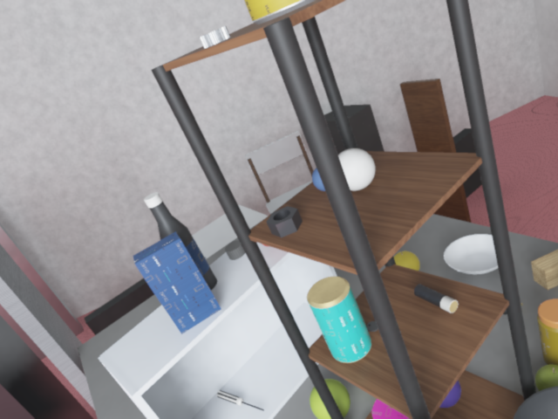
what depth is the box at [176, 282] at
Options: 343.9 cm | 733.5 cm | 75.6 cm | 161.2 cm
75.6 cm
The block at [556, 267] is it farther from camera than the bowl at [472, 254]?
Options: Yes | No
No
What depth does the camera see the battery at [436, 298] at?
Options: 65.2 cm | 16.4 cm | 32.7 cm
65.2 cm
